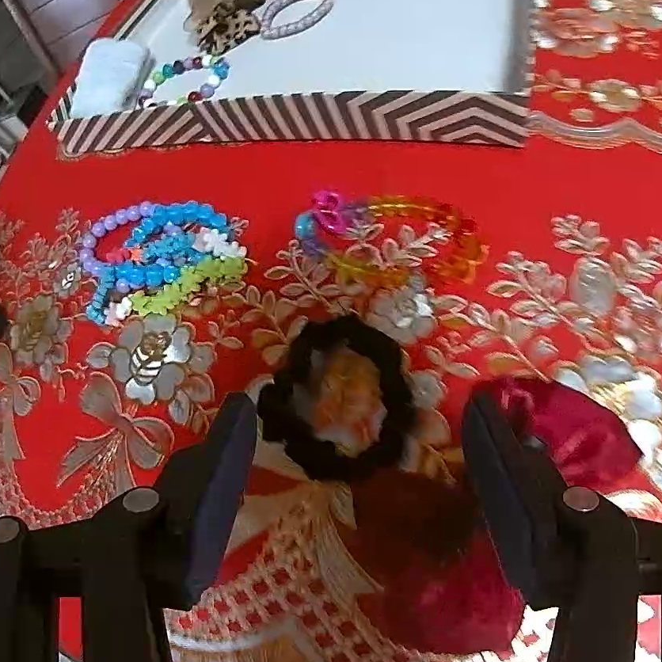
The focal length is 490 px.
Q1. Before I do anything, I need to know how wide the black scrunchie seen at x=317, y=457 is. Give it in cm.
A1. Around 5.8 centimeters across.

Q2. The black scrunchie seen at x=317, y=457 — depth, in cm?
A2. Somewhere near 18.5 centimeters.

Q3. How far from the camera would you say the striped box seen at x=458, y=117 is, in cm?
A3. About 21.7 centimeters.

